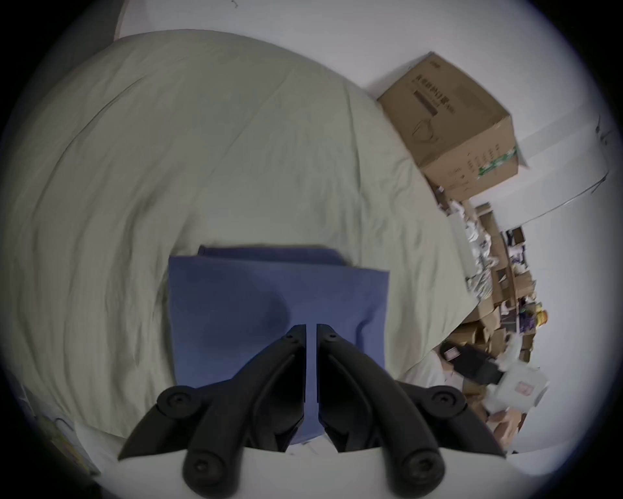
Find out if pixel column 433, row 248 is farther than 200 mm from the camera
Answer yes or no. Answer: Yes.
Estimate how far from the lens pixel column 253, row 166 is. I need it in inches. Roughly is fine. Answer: Depth: 8 in.
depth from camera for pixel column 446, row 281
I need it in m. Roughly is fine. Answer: 0.43 m from the camera.
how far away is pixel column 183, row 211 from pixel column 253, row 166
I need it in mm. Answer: Looks like 105 mm.
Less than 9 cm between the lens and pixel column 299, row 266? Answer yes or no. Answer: No.
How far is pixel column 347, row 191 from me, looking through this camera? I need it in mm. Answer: Roughly 294 mm from the viewpoint.
